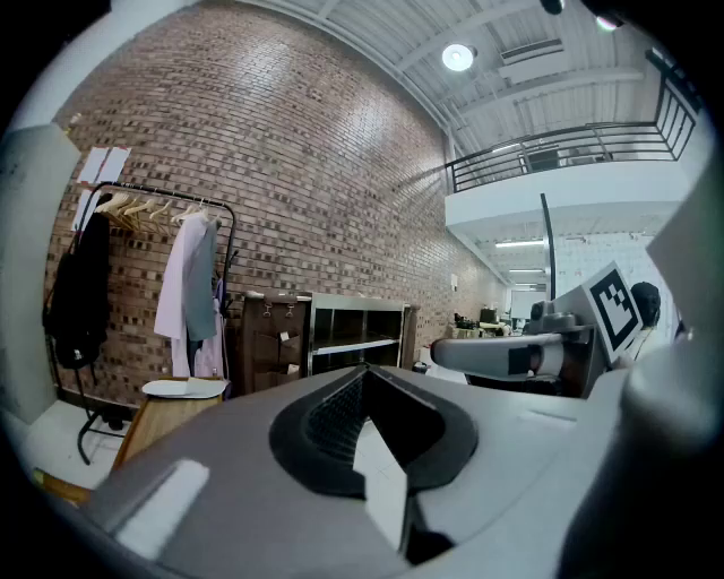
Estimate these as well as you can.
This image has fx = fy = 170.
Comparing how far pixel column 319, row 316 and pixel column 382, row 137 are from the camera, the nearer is pixel column 319, row 316.
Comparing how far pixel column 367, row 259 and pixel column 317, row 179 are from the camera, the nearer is pixel column 317, row 179.
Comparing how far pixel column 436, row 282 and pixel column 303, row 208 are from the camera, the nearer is pixel column 303, row 208.
